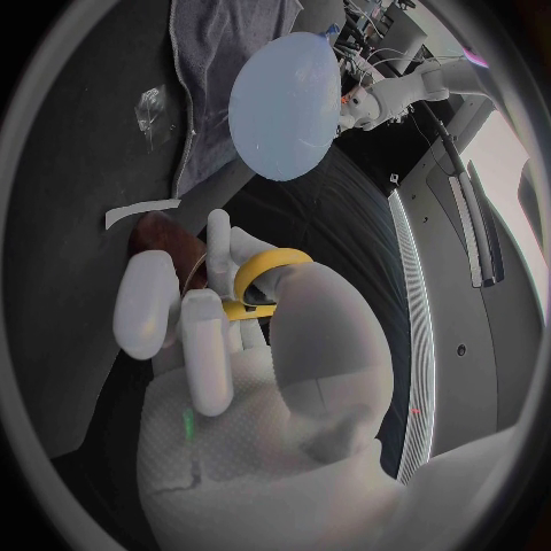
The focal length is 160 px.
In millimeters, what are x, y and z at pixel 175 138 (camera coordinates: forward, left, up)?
(150, 127, 145)

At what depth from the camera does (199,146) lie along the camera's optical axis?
19.7cm

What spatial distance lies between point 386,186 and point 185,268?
3278mm

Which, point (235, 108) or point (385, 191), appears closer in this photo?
point (235, 108)

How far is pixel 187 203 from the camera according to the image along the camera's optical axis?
25.3 cm

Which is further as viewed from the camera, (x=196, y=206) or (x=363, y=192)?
(x=363, y=192)

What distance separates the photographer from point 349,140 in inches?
81.88

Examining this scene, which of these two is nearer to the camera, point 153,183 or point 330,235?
point 153,183

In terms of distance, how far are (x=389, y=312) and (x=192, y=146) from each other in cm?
153.7

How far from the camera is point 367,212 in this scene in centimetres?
157.9

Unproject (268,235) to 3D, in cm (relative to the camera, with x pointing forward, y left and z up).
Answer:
(85.8, 2.0, 17.6)

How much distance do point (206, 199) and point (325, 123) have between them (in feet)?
0.85

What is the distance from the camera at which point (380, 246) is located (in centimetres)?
142.7

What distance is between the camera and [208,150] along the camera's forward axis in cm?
22.3

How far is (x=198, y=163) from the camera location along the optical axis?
8.53 inches

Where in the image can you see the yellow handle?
(265, 281)

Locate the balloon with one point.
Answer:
[285,106]

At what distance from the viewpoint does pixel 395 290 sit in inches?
49.58

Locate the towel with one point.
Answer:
(219, 47)

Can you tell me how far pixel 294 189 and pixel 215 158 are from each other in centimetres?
98.2
